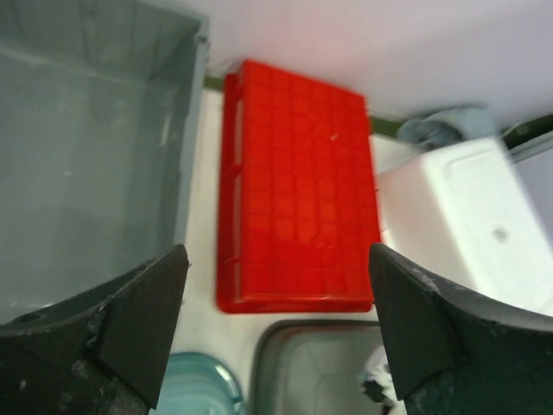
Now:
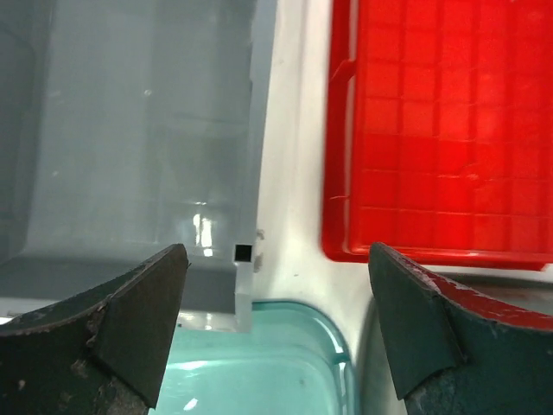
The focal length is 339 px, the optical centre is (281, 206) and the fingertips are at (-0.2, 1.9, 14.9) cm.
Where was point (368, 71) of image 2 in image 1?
[251, 172]
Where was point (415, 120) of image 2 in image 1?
[282, 207]
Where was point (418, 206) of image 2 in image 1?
[287, 264]
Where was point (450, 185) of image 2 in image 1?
[306, 249]
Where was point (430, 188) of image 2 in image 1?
[294, 251]
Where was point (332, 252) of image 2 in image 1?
[225, 305]
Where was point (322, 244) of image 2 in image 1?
[217, 300]
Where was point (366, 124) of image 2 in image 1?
[250, 207]
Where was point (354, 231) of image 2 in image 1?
[245, 283]
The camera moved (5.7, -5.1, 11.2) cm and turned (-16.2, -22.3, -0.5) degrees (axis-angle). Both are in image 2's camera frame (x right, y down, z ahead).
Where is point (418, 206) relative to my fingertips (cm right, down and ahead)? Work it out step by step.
Match in image 1: (287, 264)
Lens distortion: small
Corrected for the turn = (287, 264) rotated by (16.2, 22.3, 0.5) degrees = (427, 168)
Shift in y = 168 - 206 = -38 px
Pixels from centre = 168 - 206 = -38 px
Depth = (focal length * move down - pixels from centre * move ahead) / shift = (339 * (-5.1) - (-38) * 11.2) / (-38) = (-1728.9 - (-425.6)) / (-38) = -1303.3 / (-38) = 34.3 cm
Right of the camera = (x - centre x) * depth / focal length = (418 - 281) * 34.3 / 339 = 13.9 cm
Down from the camera = (y - centre y) * depth / focal length = (206 - 206) * 34.3 / 339 = 0.0 cm
Offset = (right, down, depth) - fingertips = (13.9, 0.0, 34.3) - (-0.2, 1.9, 14.9) = (14.1, -1.9, 19.4) cm
Between the fingers? no
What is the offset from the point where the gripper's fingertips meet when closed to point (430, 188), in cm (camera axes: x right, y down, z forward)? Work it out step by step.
Match in image 1: (294, 251)
Lens distortion: small
Corrected for the turn = (294, 251) rotated by (16.2, 22.3, 0.5) degrees = (437, 154)
Shift in y = 154 - 188 = -34 px
Pixels from centre = 154 - 206 = -52 px
Depth = (focal length * move down - pixels from centre * move ahead) / shift = (339 * (-5.1) - (-52) * 11.2) / (-34) = (-1728.9 - (-582.4)) / (-34) = -1146.5 / (-34) = 33.7 cm
Right of the camera = (x - centre x) * depth / focal length = (430 - 281) * 33.7 / 339 = 14.8 cm
Down from the camera = (y - centre y) * depth / focal length = (188 - 206) * 33.7 / 339 = -1.8 cm
Offset = (right, down, depth) - fingertips = (14.8, -1.8, 33.7) - (-0.2, 1.9, 14.9) = (15.0, -3.7, 18.8) cm
Between the fingers? no
